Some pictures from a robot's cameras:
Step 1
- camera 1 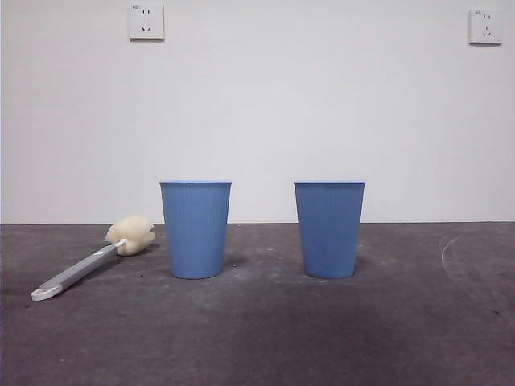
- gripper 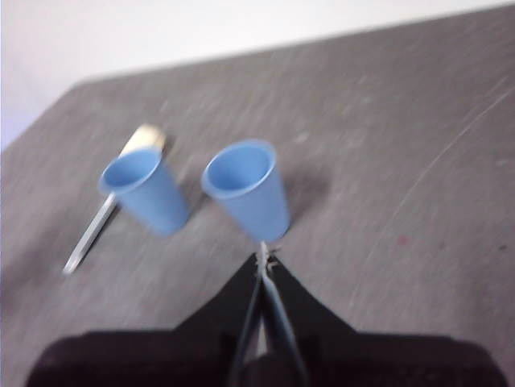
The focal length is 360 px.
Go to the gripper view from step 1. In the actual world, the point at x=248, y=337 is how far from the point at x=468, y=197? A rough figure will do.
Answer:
Approximately 0.38 meters
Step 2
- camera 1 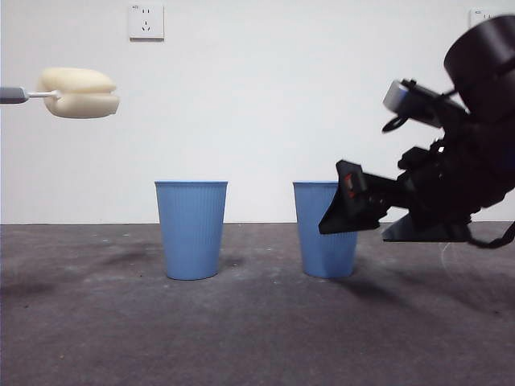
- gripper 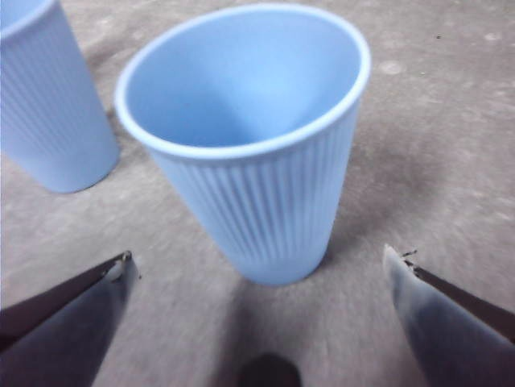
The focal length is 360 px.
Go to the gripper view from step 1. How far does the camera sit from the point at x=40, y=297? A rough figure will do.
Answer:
Approximately 0.51 meters
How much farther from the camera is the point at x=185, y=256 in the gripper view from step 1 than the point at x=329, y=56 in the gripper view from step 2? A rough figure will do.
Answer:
0.33 meters
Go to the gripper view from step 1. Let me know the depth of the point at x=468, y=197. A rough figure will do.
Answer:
Approximately 0.40 meters
